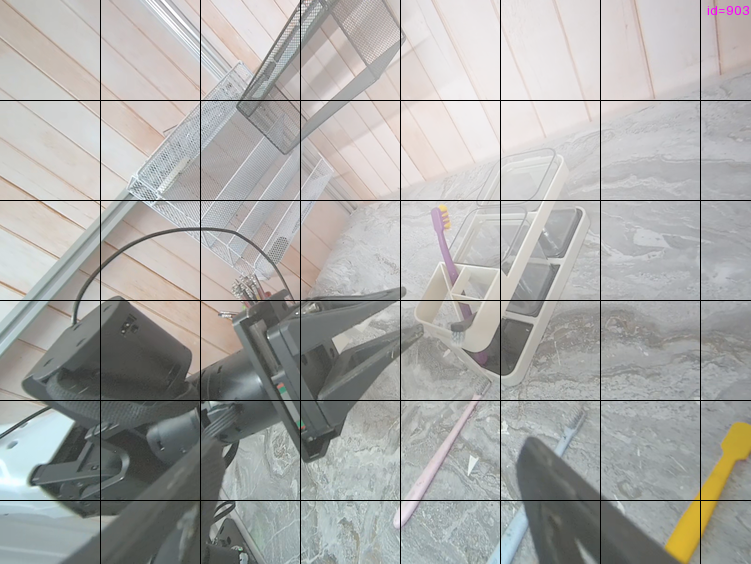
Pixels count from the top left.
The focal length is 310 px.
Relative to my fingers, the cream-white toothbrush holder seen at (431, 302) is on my right.
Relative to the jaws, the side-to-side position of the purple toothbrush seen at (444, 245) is 7.8 cm right.
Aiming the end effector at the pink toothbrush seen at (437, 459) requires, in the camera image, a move down.
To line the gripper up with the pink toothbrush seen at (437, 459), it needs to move 7.4 cm right.
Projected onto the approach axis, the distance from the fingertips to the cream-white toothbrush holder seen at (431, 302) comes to 25.8 cm.
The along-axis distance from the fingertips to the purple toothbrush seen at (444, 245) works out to 26.7 cm.
